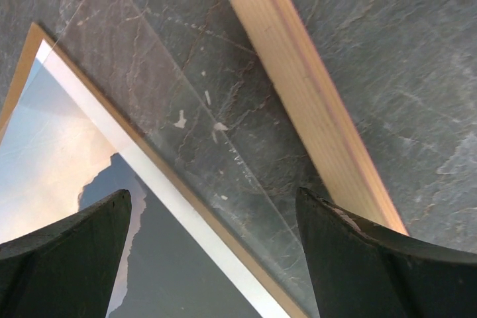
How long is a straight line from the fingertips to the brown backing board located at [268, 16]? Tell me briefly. Something like 3.6 in.
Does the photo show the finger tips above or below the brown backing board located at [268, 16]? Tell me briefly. In the photo, the finger tips are below the brown backing board located at [268, 16].
